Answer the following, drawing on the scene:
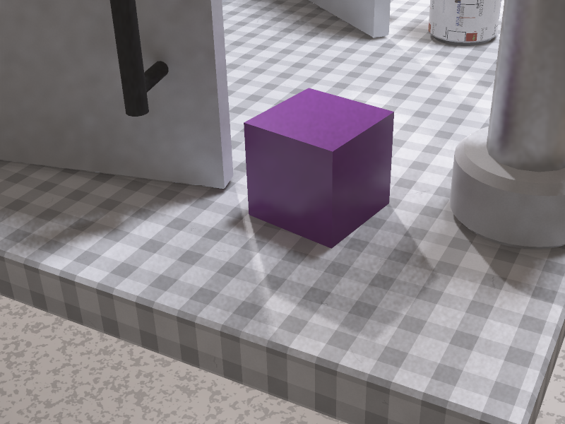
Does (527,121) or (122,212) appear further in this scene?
(122,212)

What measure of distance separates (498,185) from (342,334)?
0.333 feet

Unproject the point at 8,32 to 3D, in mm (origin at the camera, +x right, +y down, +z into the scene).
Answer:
(-141, -92, 402)

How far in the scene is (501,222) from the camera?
358mm

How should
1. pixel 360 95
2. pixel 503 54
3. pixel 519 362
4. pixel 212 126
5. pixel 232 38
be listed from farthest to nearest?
pixel 232 38, pixel 360 95, pixel 212 126, pixel 503 54, pixel 519 362

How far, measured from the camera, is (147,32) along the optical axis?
37.9 cm

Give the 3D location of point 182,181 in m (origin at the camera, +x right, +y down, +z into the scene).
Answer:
(-0.053, -0.016, 0.419)

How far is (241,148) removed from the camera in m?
0.459

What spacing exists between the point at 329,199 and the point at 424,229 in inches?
2.20

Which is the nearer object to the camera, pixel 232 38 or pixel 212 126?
pixel 212 126

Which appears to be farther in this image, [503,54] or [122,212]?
[122,212]

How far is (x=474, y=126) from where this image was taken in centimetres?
47.7

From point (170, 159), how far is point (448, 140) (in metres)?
0.164

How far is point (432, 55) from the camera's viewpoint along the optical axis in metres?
0.581

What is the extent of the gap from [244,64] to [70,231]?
0.234 m

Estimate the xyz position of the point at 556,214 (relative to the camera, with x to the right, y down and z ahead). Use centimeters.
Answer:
(12.2, 0.1, 35.0)

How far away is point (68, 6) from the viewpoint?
384 mm

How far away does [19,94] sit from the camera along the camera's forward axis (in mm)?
420

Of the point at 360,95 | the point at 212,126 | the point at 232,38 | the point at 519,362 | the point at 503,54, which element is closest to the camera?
the point at 519,362

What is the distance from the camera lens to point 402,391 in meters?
0.290

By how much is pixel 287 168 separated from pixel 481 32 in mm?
291

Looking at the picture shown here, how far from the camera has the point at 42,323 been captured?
1.325m

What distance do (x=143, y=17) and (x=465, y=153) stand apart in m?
0.167
